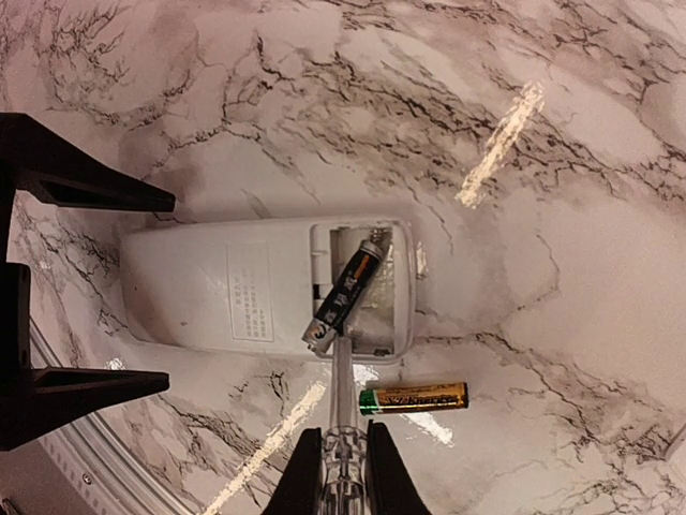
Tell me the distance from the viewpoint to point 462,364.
~5.2 inches
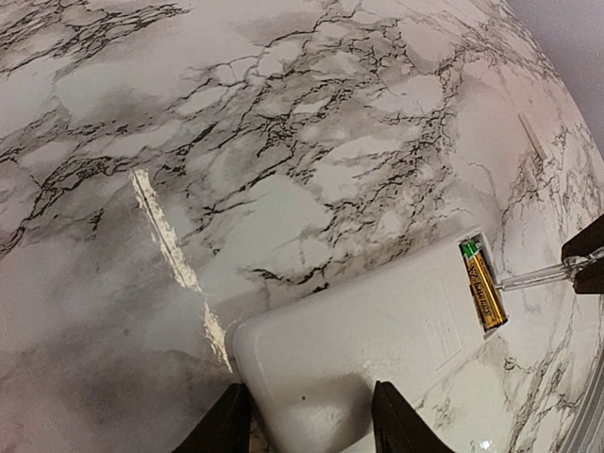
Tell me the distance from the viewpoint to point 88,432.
~2.9 inches
